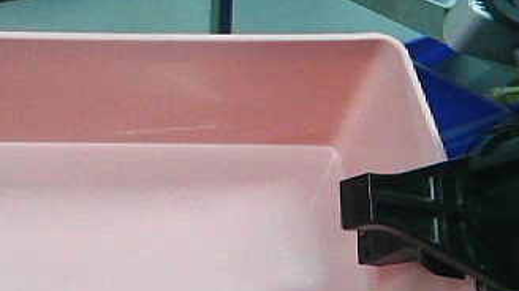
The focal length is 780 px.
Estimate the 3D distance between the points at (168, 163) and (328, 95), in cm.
10.5
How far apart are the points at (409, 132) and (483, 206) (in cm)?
8.6
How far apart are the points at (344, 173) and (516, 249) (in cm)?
17.4
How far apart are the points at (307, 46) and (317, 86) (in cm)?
3.5
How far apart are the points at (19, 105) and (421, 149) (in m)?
0.219
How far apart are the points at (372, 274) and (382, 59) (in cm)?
12.0
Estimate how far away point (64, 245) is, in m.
0.437
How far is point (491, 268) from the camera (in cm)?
31.4
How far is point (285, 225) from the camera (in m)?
0.453
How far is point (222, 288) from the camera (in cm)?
42.8
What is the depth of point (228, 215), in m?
0.455
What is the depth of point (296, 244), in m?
0.447
